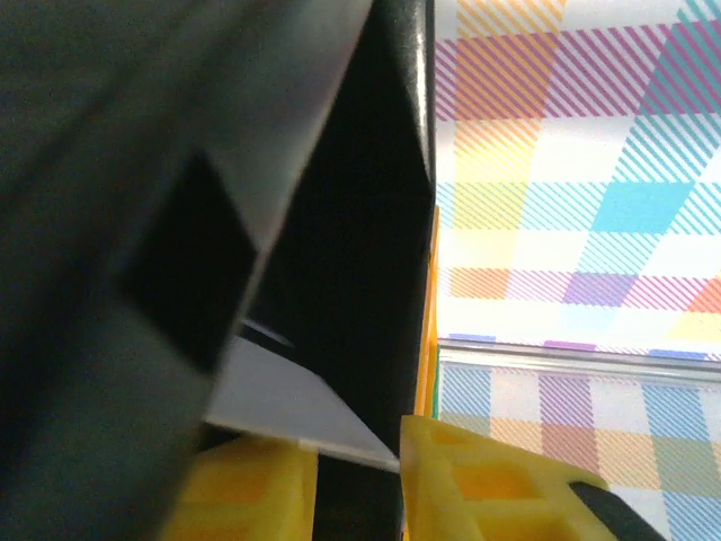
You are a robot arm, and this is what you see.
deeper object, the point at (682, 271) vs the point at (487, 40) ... the point at (682, 271)
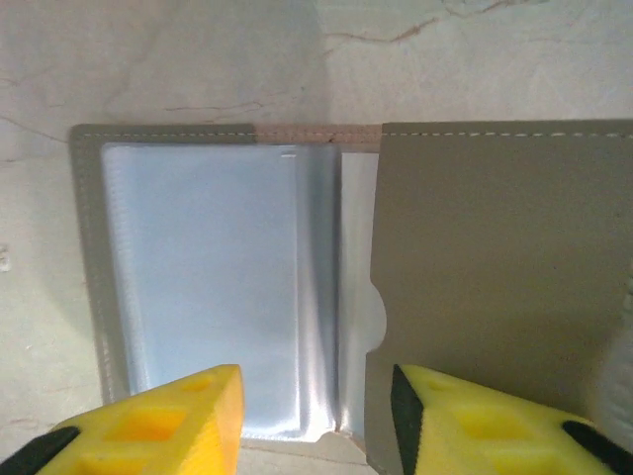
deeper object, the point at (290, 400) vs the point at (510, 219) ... the point at (290, 400)
